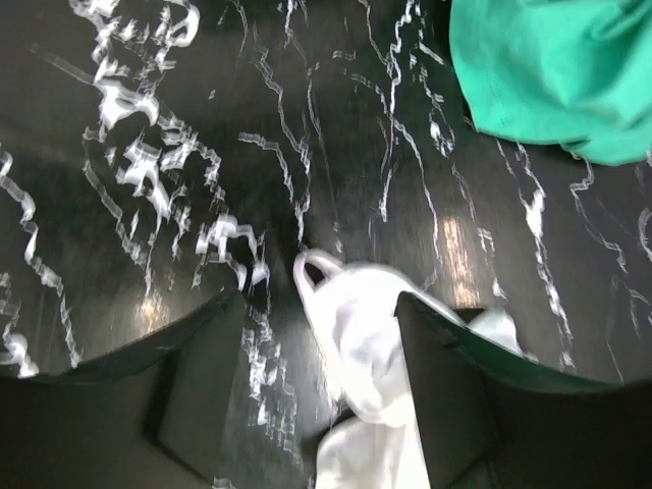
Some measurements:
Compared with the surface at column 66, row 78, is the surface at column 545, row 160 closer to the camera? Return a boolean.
False
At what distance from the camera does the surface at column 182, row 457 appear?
0.089 m
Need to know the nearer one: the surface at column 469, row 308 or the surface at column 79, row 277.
The surface at column 79, row 277
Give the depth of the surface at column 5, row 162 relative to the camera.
0.193 m
